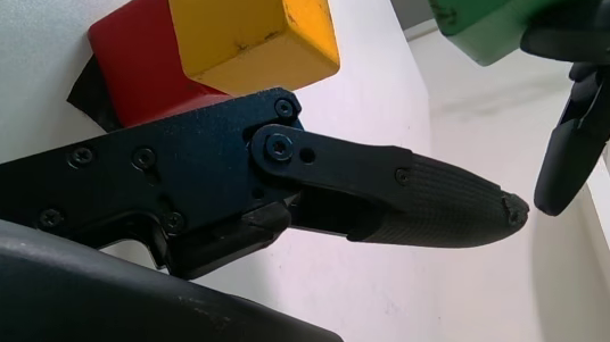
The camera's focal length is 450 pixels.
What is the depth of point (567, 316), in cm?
63.6
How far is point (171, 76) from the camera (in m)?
0.183
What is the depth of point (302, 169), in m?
0.088
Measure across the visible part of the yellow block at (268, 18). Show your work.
Real size ≈ 6.3 cm
Edge pixels: (175, 28), (329, 12)
Apparent size = √((329 - 175)² + (28 - 12)²) = 155 px
